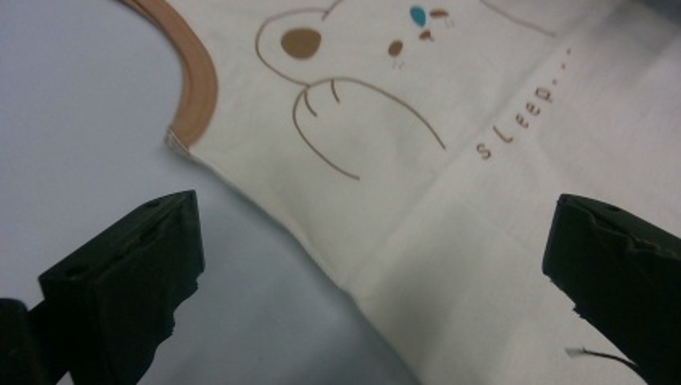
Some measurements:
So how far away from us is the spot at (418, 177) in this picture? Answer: Its depth is about 15.2 cm.
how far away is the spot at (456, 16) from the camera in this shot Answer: It's 20.7 cm away.
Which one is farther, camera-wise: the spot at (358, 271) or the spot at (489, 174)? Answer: The farther one is the spot at (489, 174).
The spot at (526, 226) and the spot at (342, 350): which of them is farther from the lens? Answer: The spot at (526, 226) is the more distant one.
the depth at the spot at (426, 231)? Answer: Close to 14.1 cm.
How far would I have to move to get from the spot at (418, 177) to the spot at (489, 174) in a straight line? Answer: My estimate is 3.3 cm.
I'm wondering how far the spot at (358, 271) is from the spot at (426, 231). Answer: Best guess: 3.2 cm.
